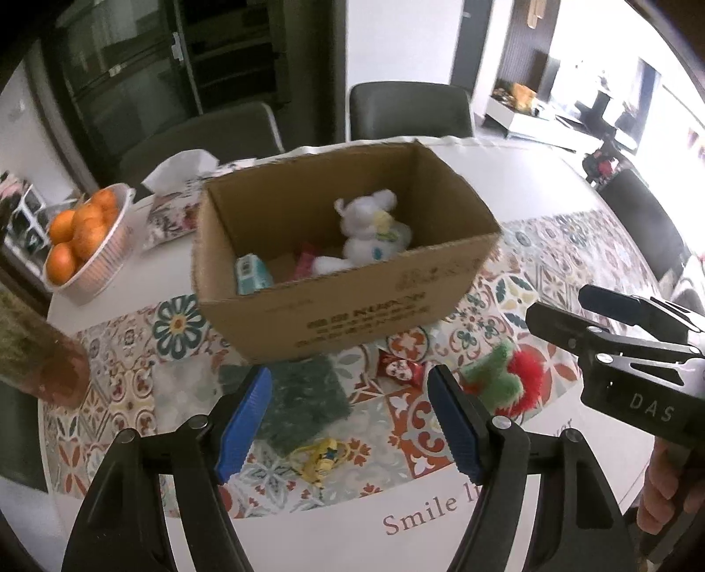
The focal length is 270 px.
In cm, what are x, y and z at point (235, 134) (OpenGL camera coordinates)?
(-22.9, 33.0, -43.4)

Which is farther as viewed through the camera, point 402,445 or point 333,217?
point 333,217

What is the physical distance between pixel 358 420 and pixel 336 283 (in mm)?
162

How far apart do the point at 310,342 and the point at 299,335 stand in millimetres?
24

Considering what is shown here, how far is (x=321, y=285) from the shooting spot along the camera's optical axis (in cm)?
16.7

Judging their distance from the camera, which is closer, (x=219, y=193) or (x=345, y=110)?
(x=219, y=193)

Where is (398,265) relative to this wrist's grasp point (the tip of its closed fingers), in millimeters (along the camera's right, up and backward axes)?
(32, 57, -42)

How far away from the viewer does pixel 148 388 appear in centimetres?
26.1

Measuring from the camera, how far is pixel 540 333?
116mm

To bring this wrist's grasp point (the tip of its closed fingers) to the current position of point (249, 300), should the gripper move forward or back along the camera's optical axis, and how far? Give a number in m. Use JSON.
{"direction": "forward", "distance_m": 0.025}

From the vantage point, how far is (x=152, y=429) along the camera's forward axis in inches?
9.32

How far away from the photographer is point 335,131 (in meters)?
1.223

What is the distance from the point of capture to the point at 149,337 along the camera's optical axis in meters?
0.294

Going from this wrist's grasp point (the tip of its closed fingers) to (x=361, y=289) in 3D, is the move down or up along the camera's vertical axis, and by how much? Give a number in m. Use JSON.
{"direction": "up", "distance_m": 0.041}

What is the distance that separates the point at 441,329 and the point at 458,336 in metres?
0.024

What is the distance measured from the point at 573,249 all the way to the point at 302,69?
4.765 ft

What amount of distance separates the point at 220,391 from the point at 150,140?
522 millimetres

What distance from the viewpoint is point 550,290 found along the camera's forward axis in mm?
339

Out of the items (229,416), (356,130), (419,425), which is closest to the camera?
(229,416)

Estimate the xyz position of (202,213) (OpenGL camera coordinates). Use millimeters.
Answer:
(-124, 73, -197)

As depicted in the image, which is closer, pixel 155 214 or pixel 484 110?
pixel 155 214

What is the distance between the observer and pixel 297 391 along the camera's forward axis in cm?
24.9

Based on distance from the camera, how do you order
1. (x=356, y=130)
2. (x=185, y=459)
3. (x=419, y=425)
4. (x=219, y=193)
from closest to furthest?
(x=185, y=459), (x=219, y=193), (x=419, y=425), (x=356, y=130)

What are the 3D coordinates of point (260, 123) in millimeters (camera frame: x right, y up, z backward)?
(-177, 351, -436)

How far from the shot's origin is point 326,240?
33.8cm

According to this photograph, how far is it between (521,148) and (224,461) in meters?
0.870

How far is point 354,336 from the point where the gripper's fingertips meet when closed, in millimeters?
132
